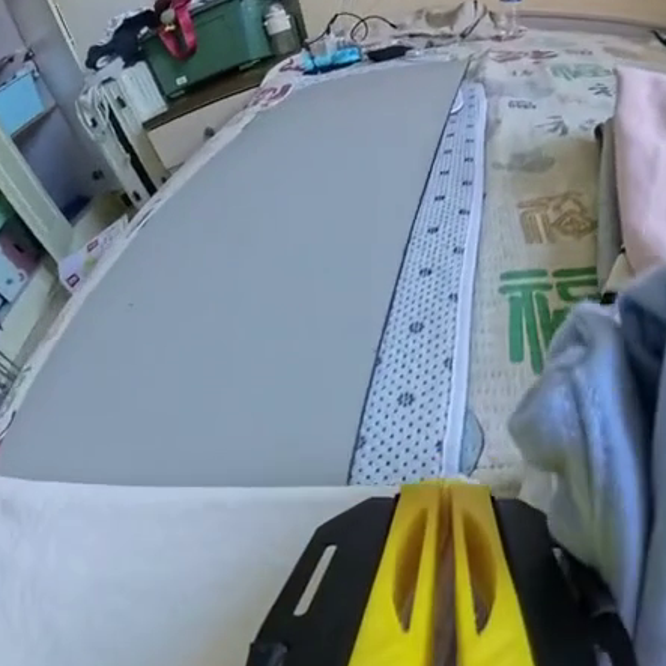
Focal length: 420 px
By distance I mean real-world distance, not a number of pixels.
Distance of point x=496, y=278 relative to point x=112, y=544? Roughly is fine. They're about 39 centimetres apart.
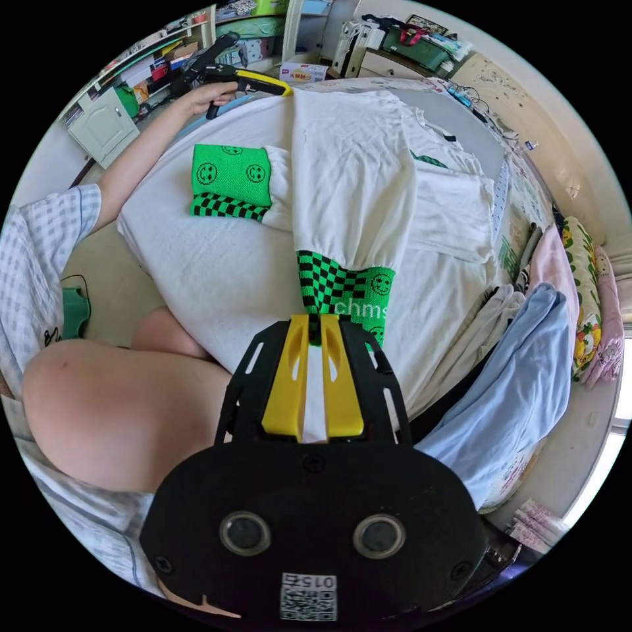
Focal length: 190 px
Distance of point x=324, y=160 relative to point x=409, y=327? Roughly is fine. They're about 30 centimetres apart.
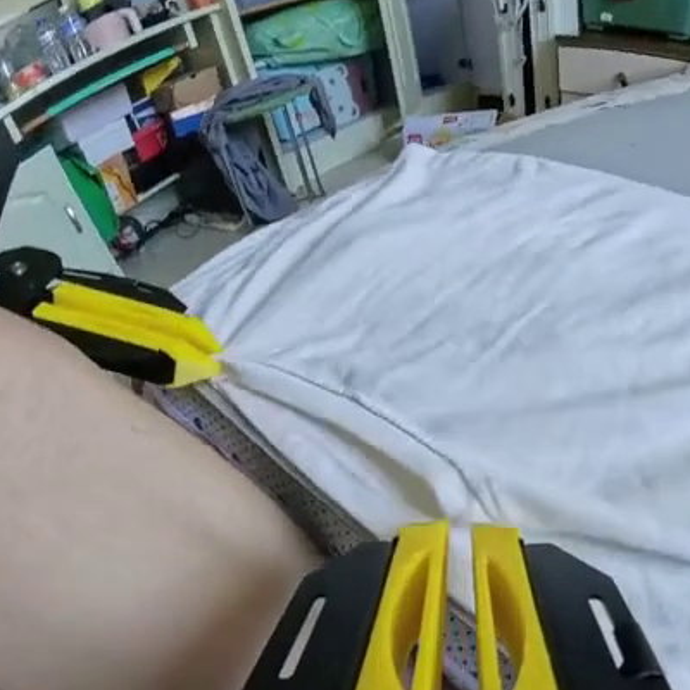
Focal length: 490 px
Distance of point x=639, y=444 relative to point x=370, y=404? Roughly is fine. They're about 16 centimetres apart.
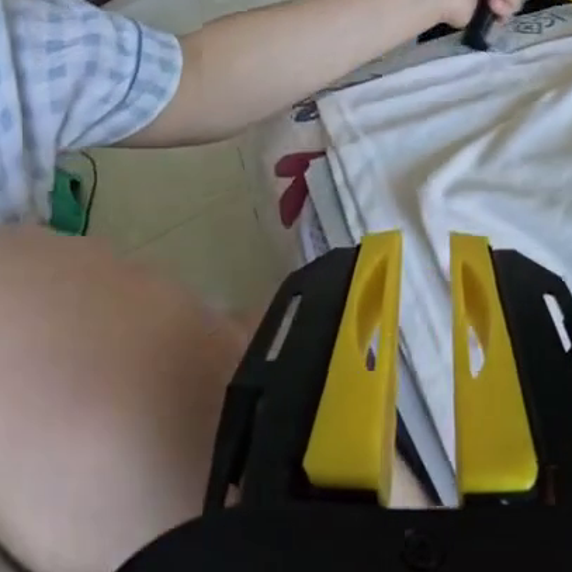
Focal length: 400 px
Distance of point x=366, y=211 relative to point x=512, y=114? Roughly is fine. They're about 17 centimetres apart.
